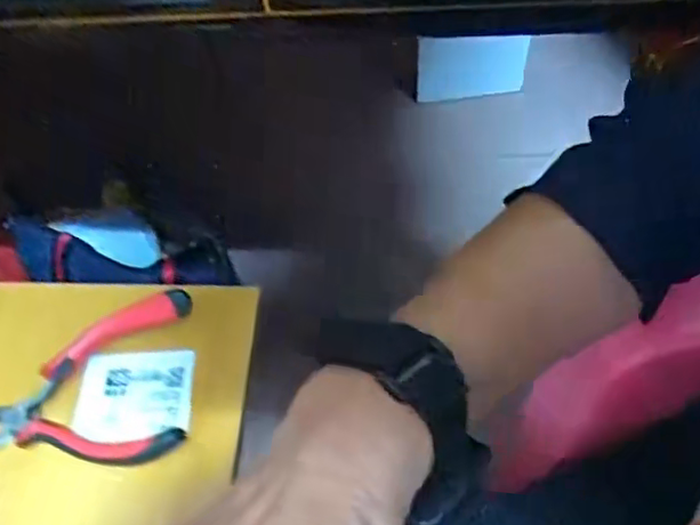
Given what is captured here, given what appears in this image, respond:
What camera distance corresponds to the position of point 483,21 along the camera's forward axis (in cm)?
30.0

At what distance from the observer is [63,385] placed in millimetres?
357

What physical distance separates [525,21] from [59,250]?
58.9 cm

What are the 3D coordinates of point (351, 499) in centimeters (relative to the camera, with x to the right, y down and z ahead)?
(0.0, 6.8, 19.5)

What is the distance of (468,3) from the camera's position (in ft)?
0.95

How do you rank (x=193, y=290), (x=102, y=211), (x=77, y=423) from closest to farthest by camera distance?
1. (x=77, y=423)
2. (x=193, y=290)
3. (x=102, y=211)

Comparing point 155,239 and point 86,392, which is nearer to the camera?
point 86,392

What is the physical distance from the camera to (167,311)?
0.36m

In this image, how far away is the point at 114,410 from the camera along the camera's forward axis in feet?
1.17

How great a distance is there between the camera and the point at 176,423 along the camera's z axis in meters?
0.35

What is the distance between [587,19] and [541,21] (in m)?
0.02

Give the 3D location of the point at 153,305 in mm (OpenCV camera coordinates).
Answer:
(-106, 23, 365)

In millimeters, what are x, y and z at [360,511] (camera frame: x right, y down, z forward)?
(3, 72, 194)

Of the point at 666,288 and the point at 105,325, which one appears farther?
the point at 105,325

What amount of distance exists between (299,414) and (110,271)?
0.56 m

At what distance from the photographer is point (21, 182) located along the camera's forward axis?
0.81 m

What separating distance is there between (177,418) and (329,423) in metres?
0.16

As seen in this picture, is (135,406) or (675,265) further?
(135,406)

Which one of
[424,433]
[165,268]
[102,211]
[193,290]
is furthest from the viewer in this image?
[102,211]

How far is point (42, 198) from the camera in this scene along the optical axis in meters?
0.83

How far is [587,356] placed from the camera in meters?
0.36

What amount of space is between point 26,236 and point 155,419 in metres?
0.47
